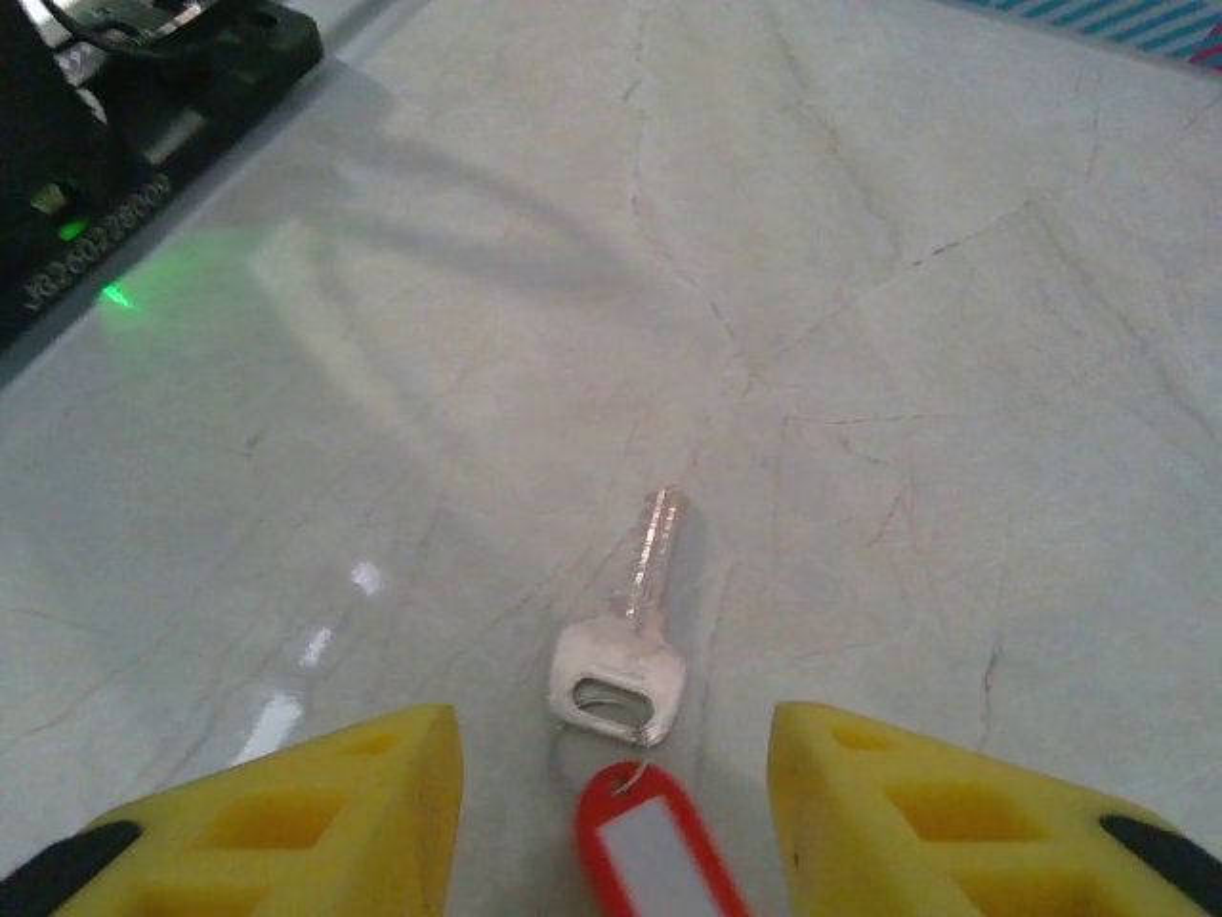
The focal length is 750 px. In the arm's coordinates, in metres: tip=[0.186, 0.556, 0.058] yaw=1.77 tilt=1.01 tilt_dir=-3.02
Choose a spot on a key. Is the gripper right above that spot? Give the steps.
Key: at (623, 669)
Spot straight below the gripper: (588, 787)
Gap right in the image ≈ 0.006 m
Gap up in the image ≈ 0.020 m
Image right, in the arm's axes = (cos(yaw), sin(yaw)) = (cos(1.77), sin(1.77)) = (-0.198, 0.980)
Image up, in the arm's axes = (-sin(yaw), cos(yaw)) = (-0.980, -0.198)
Move = gap right × image right + gap up × image up = 0.006 × (-0.198, 0.980) + 0.020 × (-0.980, -0.198) = (-0.021, 0.002) m
New position = tip + move = (0.186, 0.556) + (-0.021, 0.002) = (0.165, 0.558) m
Length of the move = √((-0.021)² + 0.002²) = 0.021 m
Lined up (within 0.02 m)? 0.021 ≥ 0.02, so no
